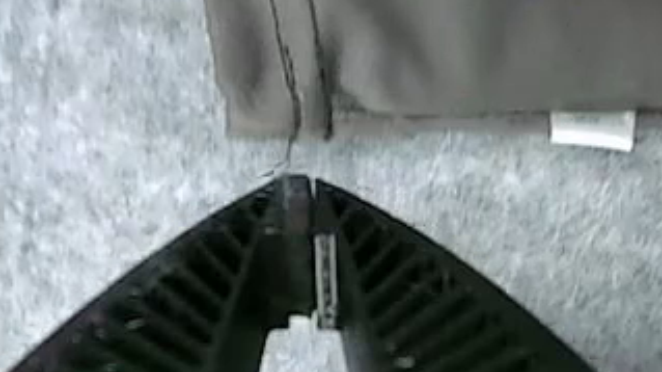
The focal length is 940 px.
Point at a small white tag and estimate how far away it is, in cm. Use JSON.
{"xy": [611, 131], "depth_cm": 19.4}
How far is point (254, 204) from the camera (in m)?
0.128
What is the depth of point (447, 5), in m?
0.185
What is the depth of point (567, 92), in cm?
19.1
